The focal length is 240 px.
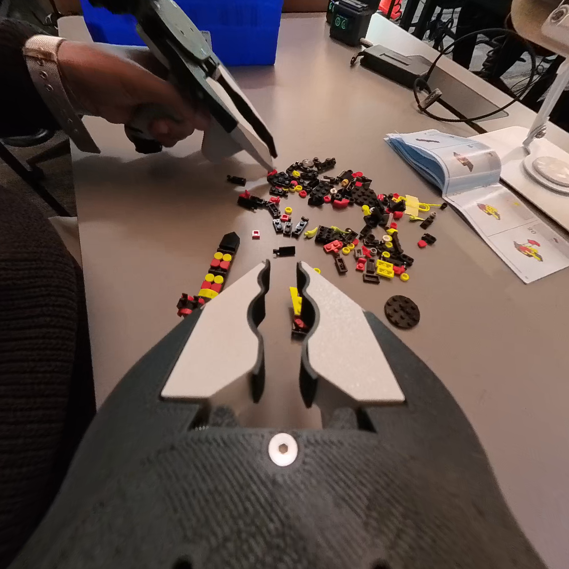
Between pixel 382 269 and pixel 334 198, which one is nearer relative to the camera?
pixel 382 269

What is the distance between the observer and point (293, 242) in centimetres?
24.9

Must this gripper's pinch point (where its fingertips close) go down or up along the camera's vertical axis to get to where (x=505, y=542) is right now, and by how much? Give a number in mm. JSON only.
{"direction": "down", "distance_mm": 59}

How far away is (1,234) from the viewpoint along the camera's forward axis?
0.506 ft

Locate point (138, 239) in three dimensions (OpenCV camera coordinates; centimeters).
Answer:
(-14.2, -4.4, 23.2)

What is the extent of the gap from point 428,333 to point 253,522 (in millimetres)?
218

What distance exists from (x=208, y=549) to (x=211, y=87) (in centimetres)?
27.9

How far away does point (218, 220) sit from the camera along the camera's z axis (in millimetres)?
253

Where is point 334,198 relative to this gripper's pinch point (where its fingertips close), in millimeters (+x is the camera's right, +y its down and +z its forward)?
(58, -85, 122)

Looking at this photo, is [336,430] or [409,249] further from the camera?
[409,249]

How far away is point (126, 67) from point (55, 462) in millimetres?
298

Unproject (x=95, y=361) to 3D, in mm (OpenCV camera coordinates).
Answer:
(-140, 57, 176)

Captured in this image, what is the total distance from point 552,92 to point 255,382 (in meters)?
0.504

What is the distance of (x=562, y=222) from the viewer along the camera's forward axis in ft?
0.973

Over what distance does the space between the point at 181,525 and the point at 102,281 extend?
0.223m

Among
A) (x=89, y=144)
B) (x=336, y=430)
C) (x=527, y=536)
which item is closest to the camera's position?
(x=336, y=430)

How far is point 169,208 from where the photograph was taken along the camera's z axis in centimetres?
25.4

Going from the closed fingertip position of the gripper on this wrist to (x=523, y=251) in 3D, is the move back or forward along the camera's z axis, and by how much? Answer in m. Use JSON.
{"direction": "forward", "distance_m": 0.119}

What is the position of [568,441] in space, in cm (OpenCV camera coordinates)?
(21.4, 11.8, 18.0)

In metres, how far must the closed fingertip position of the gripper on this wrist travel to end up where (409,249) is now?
0.173

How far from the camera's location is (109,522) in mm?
41

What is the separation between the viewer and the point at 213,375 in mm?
69

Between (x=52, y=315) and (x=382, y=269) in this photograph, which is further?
(x=382, y=269)

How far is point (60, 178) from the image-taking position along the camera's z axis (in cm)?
118.1

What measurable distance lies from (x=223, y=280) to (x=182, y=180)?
0.143m

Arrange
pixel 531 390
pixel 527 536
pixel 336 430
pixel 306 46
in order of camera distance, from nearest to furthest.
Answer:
pixel 336 430 < pixel 527 536 < pixel 531 390 < pixel 306 46

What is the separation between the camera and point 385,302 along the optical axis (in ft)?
0.737
